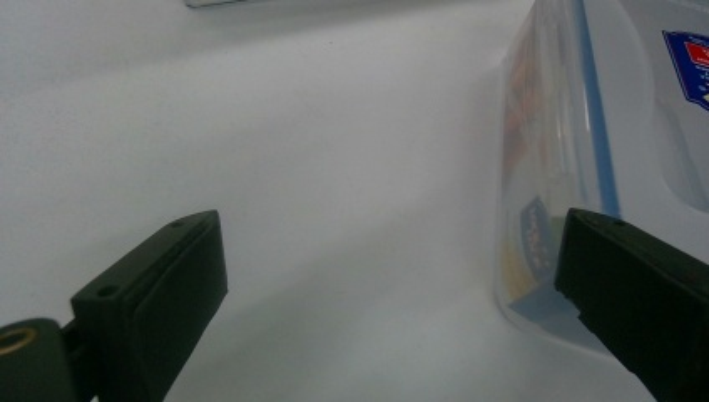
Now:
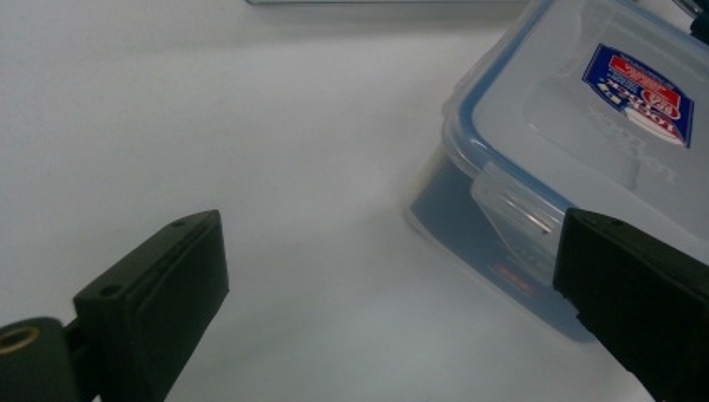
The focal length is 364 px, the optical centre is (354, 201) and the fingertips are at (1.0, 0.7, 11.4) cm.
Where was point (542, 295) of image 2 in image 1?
[548, 308]
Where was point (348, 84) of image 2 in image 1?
[306, 84]
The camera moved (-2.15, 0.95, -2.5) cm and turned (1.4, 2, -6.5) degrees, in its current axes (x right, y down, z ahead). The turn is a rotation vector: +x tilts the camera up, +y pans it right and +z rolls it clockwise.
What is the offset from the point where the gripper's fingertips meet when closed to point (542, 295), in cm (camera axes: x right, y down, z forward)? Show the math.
Same point in image 1: (548, 308)
Lens distortion: small
Corrected for the turn = (548, 308) rotated by (-1.4, -2, 6.5) degrees = (520, 336)
Parallax in y = 336 - 295 = 41 px
Pixels from centre = 336 - 201 = 135 px
Depth = (focal length · move down - pixels from centre · move ahead) / parallax = (364 · 0.95 - 135 · (-2.5)) / 41 = (345.8 - (-337.5)) / 41 = 683.3 / 41 = 16.7 cm
Right of the camera = (x - centre x) · depth / focal length = (542 - 354) · 16.7 / 364 = 8.6 cm
Down from the camera = (y - centre y) · depth / focal length = (295 - 201) · 16.7 / 364 = 4.3 cm
Offset = (right, down, depth) - fingertips = (8.6, 4.3, 16.7) - (1.0, 0.7, 11.4) = (7.6, 3.6, 5.3) cm
Between the fingers? no
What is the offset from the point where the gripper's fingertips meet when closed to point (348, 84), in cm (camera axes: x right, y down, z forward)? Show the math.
Same point in image 1: (306, 84)
Lens distortion: small
Corrected for the turn = (306, 84) rotated by (-1.4, -2, 6.5) degrees = (306, 88)
Parallax in x = 306 - 348 = -42 px
Pixels from centre = 306 - 354 = -48 px
Depth = (focal length · move right - pixels from centre · move ahead) / parallax = (364 · (-2.15) - (-48) · (-2.5)) / (-42) = (-782.6 - 120) / (-42) = -902.6 / (-42) = 21.5 cm
Right of the camera = (x - centre x) · depth / focal length = (348 - 354) · 21.5 / 364 = -0.4 cm
Down from the camera = (y - centre y) · depth / focal length = (84 - 201) · 21.5 / 364 = -6.9 cm
Offset = (right, down, depth) - fingertips = (-0.4, -6.9, 21.5) - (1.0, 0.7, 11.4) = (-1.4, -7.6, 10.1) cm
Between the fingers? no
